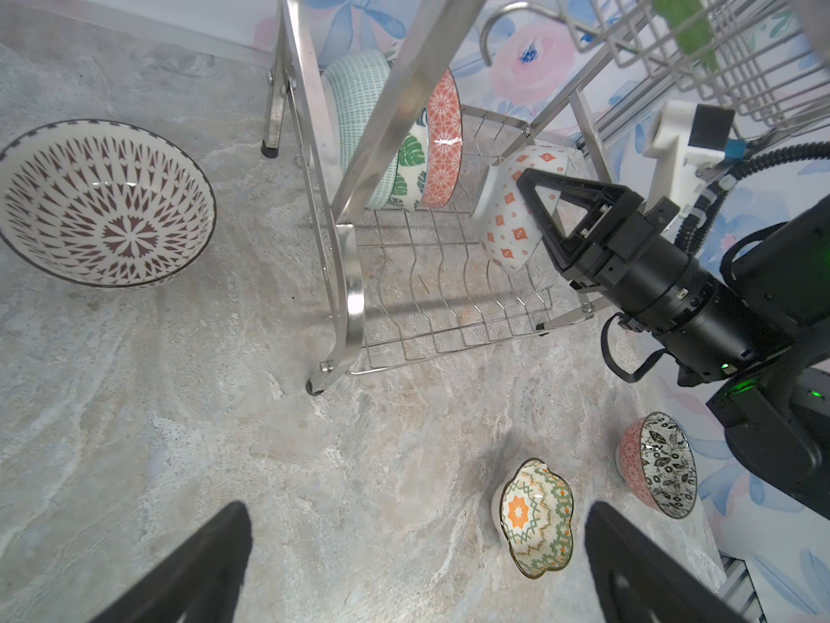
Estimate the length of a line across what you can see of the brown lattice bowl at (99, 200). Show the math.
Physical span ≈ 10.8 cm
Opposite edges: (91, 285), (110, 121)
Span in the image = √((110 - 91)² + (285 - 121)²) = 165 px
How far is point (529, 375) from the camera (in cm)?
44.3
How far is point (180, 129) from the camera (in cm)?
31.8
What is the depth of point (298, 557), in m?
0.272
